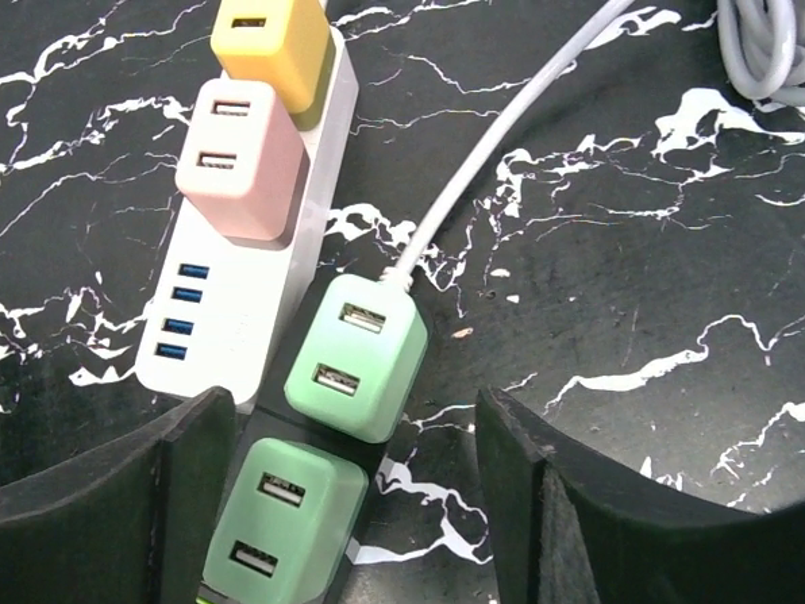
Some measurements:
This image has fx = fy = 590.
If the wrist camera were remounted upside down, on which side of the gripper would the white power strip show up in its photos, left or right?
right
Hand placement for shoving the white power strip toward the gripper: left or right side of it, from the camera's view?
left
If this image were a map with north pointing down, which of the white power strip or the yellow plug at pixel (272, 39) would lie further north?
the white power strip
